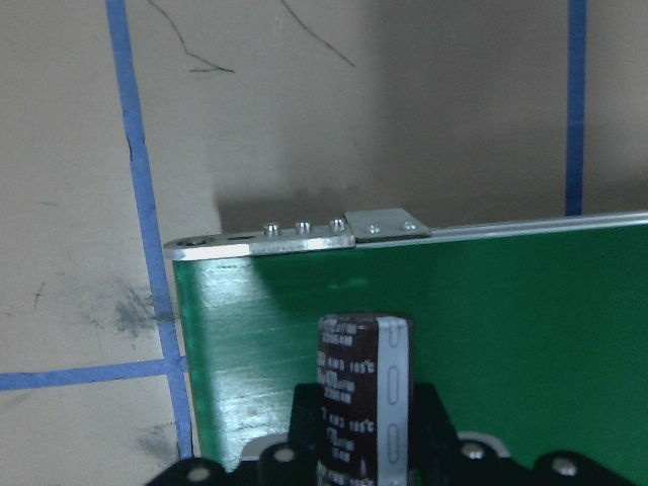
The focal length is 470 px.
Find the distance between the point at (x=395, y=456) and the camera. (Unit: millimetres)
Answer: 132 millimeters
Find the distance between the point at (x=489, y=457) and the camera. (Unit: millimetres)
Answer: 110 millimeters
Find the distance between the point at (x=472, y=138) and the camera. (Unit: millimetres)
Answer: 262 millimeters
Find the distance between the point at (x=517, y=262) and the camera. (Unit: millimetres)
Answer: 211 millimeters
Find the distance between the point at (x=319, y=125) and the camera. (Unit: millimetres)
Answer: 258 millimeters
Find the distance between the point at (x=404, y=382) and the camera. (Unit: millimetres)
Answer: 133 millimeters
Determine whether the point at (x=542, y=312) is positioned at a distance of less than 400 millimeters from the camera. Write 1 for yes and 0 for no.
Answer: 1
